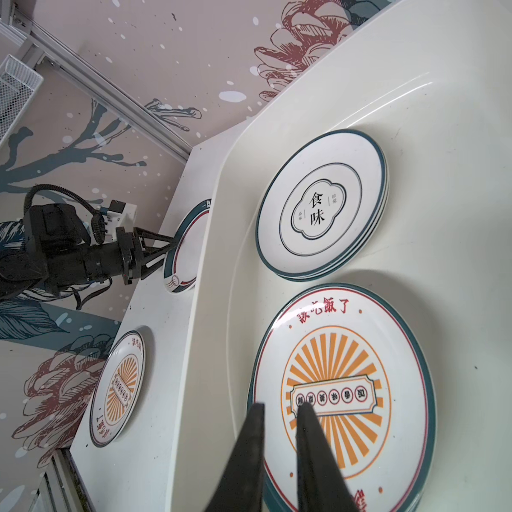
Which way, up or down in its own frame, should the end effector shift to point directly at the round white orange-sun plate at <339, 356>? down
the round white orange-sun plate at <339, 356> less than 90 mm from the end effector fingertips no
